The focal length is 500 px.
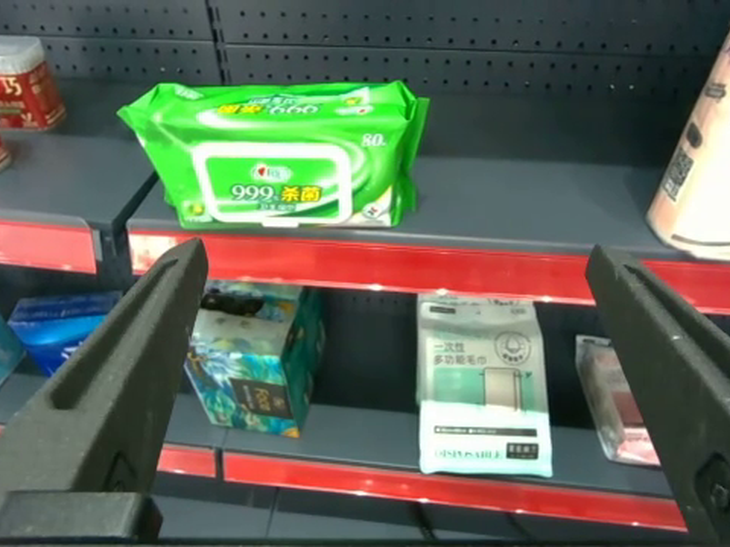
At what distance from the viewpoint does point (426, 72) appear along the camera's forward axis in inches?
23.17

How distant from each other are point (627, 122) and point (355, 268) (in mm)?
372

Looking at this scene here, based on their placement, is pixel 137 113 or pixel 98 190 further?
pixel 98 190

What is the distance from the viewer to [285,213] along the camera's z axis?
0.384m

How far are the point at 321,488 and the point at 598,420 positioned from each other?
1.296ft

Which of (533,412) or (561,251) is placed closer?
(561,251)

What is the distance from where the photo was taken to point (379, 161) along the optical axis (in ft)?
1.182

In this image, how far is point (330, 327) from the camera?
2.758ft

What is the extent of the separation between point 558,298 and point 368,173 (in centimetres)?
18.0

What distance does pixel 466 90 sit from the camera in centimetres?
59.8

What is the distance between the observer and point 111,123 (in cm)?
54.4

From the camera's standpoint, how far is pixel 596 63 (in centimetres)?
56.5

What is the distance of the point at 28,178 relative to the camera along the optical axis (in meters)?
0.459

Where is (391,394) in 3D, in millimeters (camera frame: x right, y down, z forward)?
(40, 181, 749)

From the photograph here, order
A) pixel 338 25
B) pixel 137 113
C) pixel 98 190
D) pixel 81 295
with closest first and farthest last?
pixel 137 113 < pixel 98 190 < pixel 338 25 < pixel 81 295

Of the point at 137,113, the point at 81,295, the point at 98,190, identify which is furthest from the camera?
the point at 81,295

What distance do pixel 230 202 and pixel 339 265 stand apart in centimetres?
9.7

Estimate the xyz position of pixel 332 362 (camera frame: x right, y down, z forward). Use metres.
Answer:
(-0.051, 0.141, 0.791)

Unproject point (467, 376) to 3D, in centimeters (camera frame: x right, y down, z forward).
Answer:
(13.9, 13.9, 67.9)

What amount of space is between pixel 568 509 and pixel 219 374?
48.7 centimetres

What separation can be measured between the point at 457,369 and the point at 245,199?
1.381 feet

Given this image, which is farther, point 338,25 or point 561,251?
point 338,25

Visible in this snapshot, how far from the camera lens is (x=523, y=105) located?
0.582 meters
